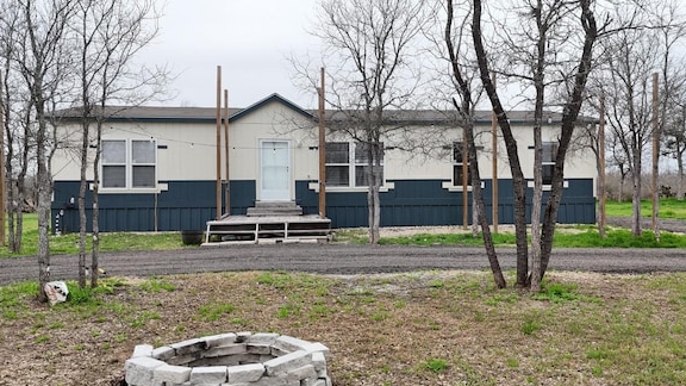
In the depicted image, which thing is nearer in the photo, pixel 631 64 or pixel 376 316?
pixel 376 316

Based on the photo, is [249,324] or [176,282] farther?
[176,282]

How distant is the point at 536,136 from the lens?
7447 millimetres

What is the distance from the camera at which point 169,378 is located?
3.79 metres

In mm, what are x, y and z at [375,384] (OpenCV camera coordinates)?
(283, 1648, 4811)

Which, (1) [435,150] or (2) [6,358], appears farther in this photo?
(1) [435,150]

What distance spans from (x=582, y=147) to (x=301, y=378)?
13109 millimetres

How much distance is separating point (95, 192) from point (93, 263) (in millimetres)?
989

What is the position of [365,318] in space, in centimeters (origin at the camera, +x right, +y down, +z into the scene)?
(26, 147, 654)

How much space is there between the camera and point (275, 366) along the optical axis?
3.87 meters

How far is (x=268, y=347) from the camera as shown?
4687mm

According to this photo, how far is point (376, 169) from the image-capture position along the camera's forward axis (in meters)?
14.5

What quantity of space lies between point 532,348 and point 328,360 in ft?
6.74

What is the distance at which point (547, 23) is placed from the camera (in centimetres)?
719

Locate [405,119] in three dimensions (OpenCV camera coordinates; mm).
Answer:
(1945, -2276, 17298)

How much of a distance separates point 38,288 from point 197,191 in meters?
10.2

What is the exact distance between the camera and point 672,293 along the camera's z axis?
7.61m

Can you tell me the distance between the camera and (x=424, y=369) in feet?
16.6

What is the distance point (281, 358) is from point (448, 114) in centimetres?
1042

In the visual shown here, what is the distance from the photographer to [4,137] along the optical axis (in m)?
14.4

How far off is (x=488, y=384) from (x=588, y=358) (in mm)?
1204

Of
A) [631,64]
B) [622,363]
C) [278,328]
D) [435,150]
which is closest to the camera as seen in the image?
[622,363]

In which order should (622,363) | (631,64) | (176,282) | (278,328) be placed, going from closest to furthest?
(622,363)
(278,328)
(176,282)
(631,64)
